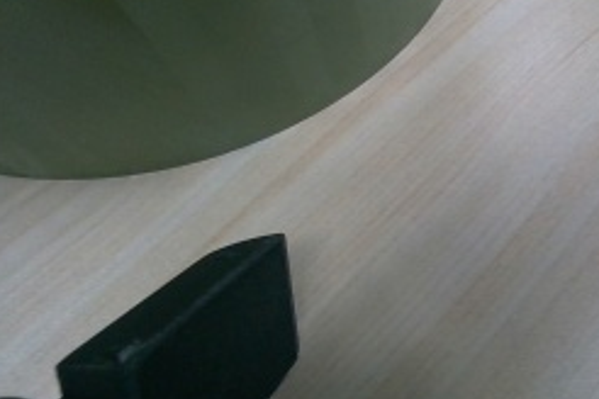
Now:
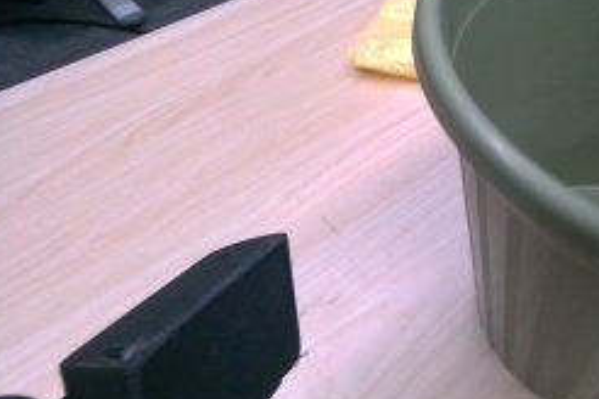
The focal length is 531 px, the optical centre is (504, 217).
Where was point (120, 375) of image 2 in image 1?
on the gripper
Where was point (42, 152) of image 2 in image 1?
out of view
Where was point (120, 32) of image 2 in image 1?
out of view
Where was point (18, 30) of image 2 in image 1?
out of view
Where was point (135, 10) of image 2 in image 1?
out of view
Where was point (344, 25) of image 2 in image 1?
out of view
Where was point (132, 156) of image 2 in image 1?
out of view
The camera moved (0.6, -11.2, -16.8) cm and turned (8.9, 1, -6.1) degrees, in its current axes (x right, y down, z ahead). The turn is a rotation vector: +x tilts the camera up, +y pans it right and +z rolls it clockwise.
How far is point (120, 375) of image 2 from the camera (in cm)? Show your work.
Same point in image 1: it moves with the camera, so can't triangulate
Depth ≈ 5.2 cm
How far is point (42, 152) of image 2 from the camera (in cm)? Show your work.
Same point in image 1: out of view, so can't triangulate
Depth ≈ 37.6 cm
